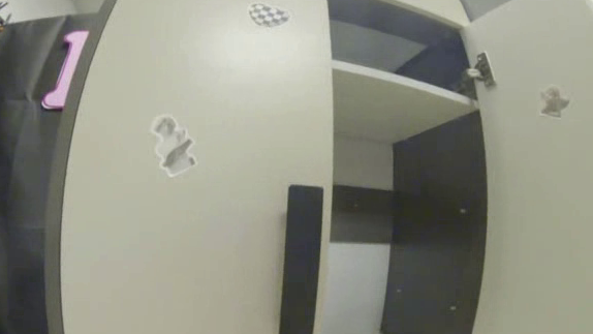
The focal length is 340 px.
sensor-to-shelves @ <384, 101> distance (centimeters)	46.7
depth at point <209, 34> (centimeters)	32.2
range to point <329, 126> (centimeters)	33.4
